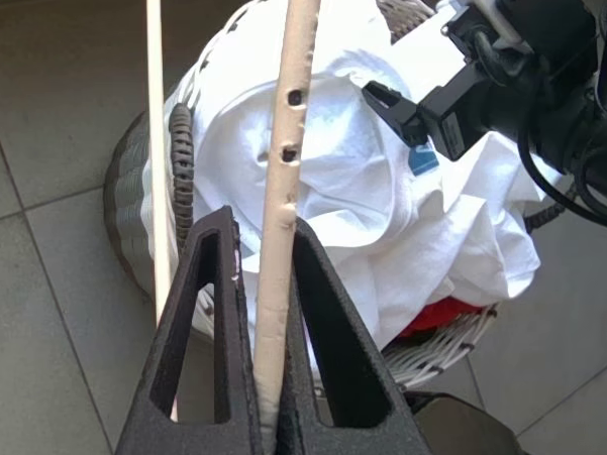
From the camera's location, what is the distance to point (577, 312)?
1.29 meters

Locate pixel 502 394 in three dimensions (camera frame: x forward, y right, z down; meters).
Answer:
(1.138, 0.320, 0.276)

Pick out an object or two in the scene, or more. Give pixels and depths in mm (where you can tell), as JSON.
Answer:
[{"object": "cream-white hanger", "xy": [289, 117]}, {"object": "laundry basket", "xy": [139, 177]}, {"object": "white garment", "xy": [351, 177], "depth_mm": 468}]

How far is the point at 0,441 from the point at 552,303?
38.04 inches

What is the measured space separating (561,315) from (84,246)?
88.4 centimetres

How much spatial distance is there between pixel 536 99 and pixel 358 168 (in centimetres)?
13.2

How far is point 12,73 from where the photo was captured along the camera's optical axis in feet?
2.35

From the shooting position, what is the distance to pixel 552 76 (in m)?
0.36

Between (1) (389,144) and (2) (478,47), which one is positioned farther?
(1) (389,144)

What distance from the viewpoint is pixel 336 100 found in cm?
45.8

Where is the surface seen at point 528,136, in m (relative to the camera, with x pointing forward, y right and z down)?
(0.388, 0.120, -0.049)

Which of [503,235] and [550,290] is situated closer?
[503,235]

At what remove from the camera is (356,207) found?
0.47 metres

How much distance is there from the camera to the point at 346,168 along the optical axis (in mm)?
467

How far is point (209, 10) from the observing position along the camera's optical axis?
35.00 inches

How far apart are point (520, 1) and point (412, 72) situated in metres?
0.25

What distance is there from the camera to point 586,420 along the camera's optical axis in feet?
4.14

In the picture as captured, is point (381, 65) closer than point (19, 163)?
Yes
